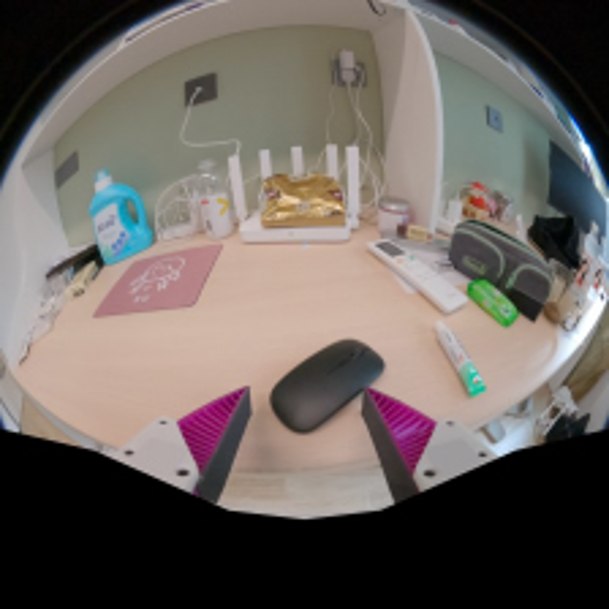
Depth reading at the spot at pixel x=131, y=227?
Options: 17.5 centimeters | 83.2 centimeters | 49.5 centimeters | 29.4 centimeters
Answer: 49.5 centimeters
Is the spot at pixel x=232, y=485 in excess of 30 centimeters from the lens?
Options: No | Yes
Answer: Yes
What is the distance between the camera and the spot at pixel x=439, y=289?
Options: 20.1 centimeters | 13.9 centimeters | 9.7 centimeters | 28.9 centimeters
Answer: 28.9 centimeters
Which is closest to the camera between the spot at pixel x=466, y=289 and the spot at pixel x=216, y=265?
Options: the spot at pixel x=216, y=265 | the spot at pixel x=466, y=289
Answer: the spot at pixel x=466, y=289
